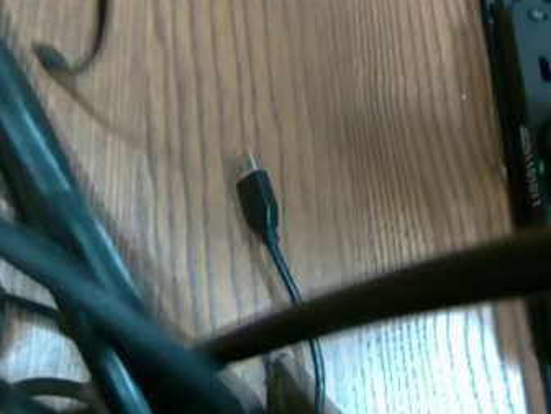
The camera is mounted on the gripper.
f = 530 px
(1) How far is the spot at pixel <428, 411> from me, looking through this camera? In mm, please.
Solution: 266 mm.
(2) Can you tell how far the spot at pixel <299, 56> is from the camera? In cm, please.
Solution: 30.1 cm.
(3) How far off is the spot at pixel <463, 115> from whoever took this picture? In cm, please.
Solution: 31.8 cm.
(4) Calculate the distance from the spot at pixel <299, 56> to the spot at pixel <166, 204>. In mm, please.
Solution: 115 mm.
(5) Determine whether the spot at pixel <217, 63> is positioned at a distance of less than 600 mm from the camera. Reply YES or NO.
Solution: YES.
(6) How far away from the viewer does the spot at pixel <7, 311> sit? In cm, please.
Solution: 22.7 cm.
